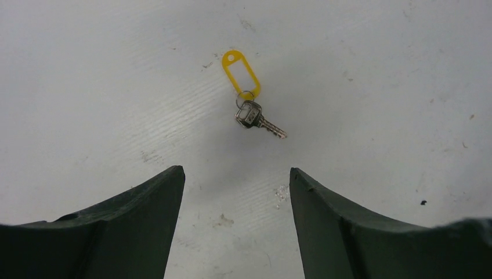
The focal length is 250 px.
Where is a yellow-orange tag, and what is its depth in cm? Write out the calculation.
Location: (236, 67)
Edges: (227, 52), (254, 98)
Apparent size = √((254 − 227)² + (98 − 52)²) = 53 px
Real size ≈ 4.9 cm
Depth = focal length × real size ÷ apparent size = 250 × 4.9 ÷ 53 = 23.1 cm
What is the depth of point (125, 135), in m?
0.24
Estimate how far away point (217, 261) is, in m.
0.26
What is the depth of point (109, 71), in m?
0.23
